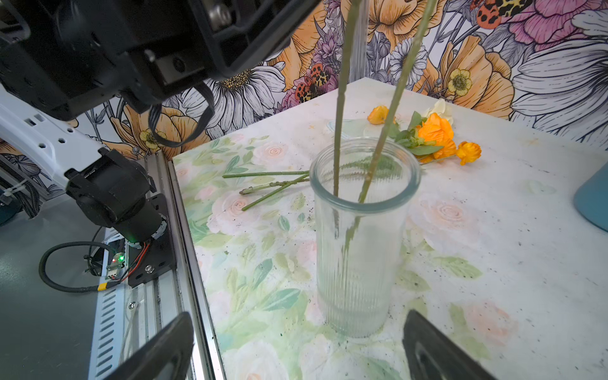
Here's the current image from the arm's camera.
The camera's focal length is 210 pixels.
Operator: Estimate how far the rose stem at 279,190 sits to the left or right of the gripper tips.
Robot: 33 millimeters to the left
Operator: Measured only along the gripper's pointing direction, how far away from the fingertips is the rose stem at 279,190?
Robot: about 332 millimeters
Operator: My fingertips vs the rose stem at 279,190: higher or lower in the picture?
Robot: lower
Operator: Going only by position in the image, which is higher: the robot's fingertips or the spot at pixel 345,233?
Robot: the spot at pixel 345,233
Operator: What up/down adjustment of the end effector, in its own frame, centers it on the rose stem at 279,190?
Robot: 89 millimeters down
